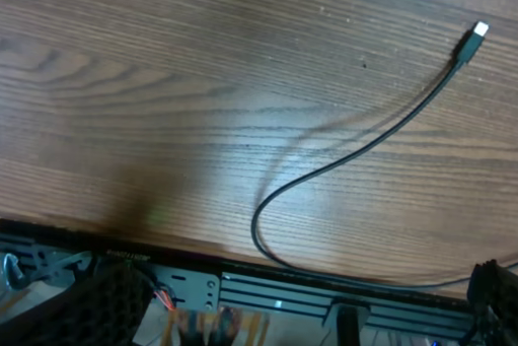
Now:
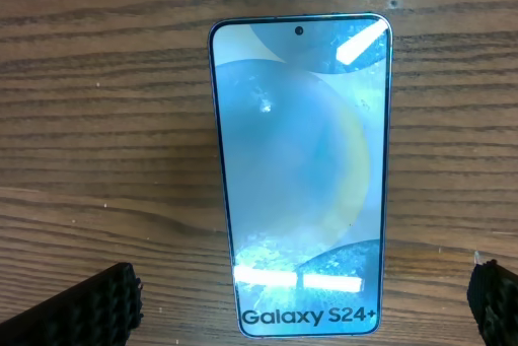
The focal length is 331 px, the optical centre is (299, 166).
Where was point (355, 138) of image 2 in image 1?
out of view
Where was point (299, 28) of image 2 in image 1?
out of view
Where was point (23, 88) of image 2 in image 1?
out of view
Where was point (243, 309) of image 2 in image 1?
out of view
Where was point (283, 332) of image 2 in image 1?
out of view
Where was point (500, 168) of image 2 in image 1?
out of view
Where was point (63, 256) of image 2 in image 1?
out of view
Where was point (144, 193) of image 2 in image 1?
out of view
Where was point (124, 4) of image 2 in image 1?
out of view
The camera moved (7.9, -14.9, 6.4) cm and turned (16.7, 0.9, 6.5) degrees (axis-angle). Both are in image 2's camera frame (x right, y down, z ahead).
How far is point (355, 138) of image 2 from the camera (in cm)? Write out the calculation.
Same point in image 1: out of view, so can't triangulate
Depth by eye ~ 14.5 cm
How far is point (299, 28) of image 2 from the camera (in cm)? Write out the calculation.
Same point in image 1: out of view, so can't triangulate
Depth by eye ~ 13.2 cm
